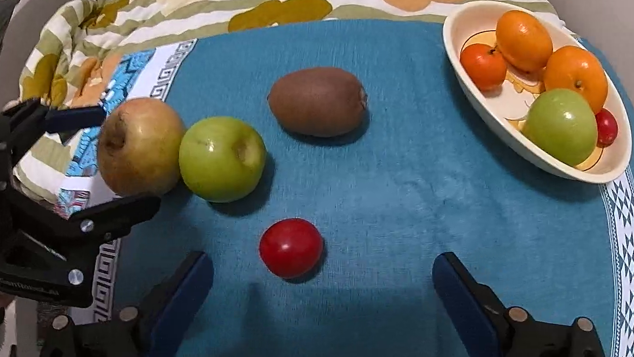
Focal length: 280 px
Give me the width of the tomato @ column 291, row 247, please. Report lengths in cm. Maybe 3.3cm.
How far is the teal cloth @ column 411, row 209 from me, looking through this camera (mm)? Approximately 160mm.
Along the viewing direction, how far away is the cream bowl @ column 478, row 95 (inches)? It's about 5.8in away.
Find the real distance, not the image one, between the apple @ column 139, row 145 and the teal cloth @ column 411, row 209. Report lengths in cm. Looks like 16.8cm.
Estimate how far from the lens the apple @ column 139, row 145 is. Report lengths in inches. 5.5in.
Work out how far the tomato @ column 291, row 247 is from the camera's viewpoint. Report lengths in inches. The camera is 5.3in from the tomato @ column 291, row 247.
